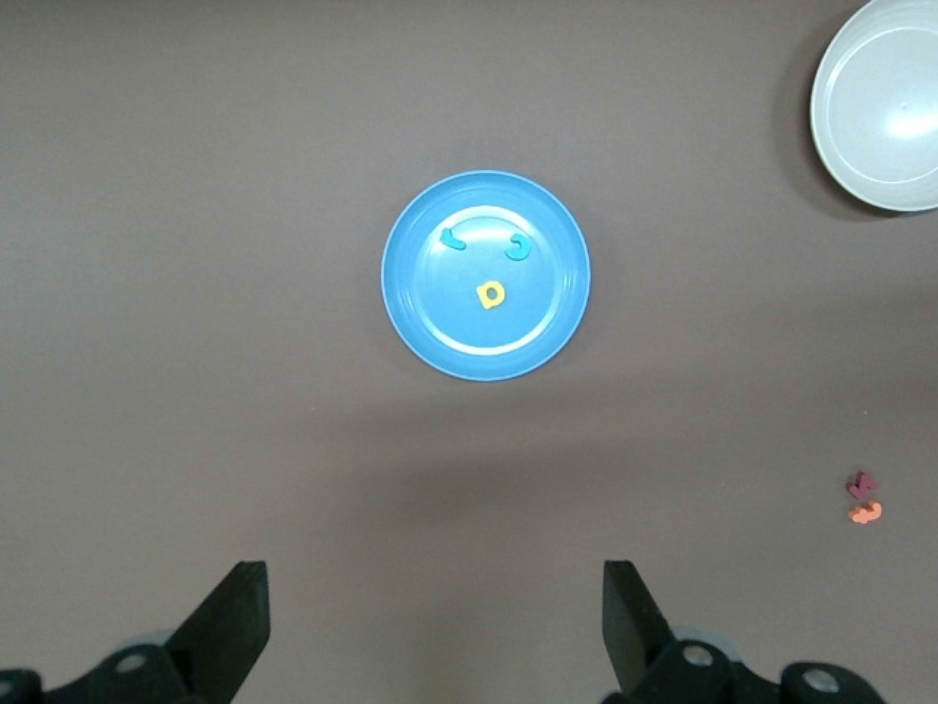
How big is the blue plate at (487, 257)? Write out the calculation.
Real size ≈ 19.8 cm
Edge pixels: (412, 349), (559, 202)
Size in pixels = √((559 − 412)² + (349 − 202)²) = 208 px
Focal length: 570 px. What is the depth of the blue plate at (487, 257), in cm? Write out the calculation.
Distance = focal length × real size / size in pixels = 570 × 19.8 / 208 = 54.3 cm
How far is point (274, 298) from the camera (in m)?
0.563
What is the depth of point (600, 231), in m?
0.556
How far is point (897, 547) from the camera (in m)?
0.599
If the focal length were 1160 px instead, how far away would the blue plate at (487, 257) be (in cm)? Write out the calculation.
Distance = focal length × real size / size in pixels = 1160 × 19.8 / 208 = 110.4 cm
